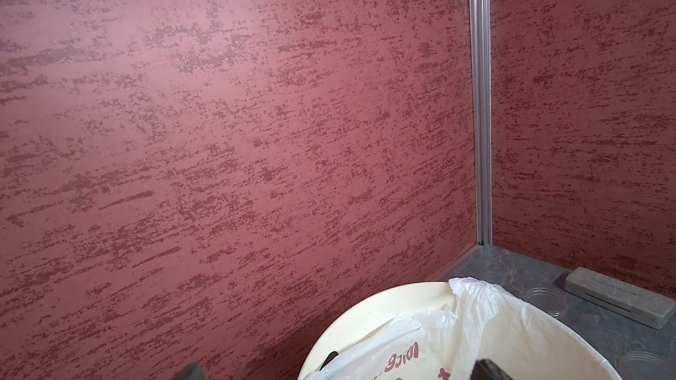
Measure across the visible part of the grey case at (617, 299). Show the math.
True size ≈ 6.9 cm
Edges: (613, 311), (624, 282)
Apparent size = √((624 - 613)² + (311 - 282)²) = 31 px
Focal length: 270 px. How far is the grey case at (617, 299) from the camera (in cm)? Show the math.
Distance from the camera = focal length · true size / apparent size = 270 · 6.9 / 31 = 60.1 cm
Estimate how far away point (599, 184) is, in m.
0.633
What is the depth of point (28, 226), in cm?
32.7
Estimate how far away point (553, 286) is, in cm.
67.3
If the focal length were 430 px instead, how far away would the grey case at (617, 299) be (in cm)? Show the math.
Distance from the camera = focal length · true size / apparent size = 430 · 6.9 / 31 = 95.7 cm
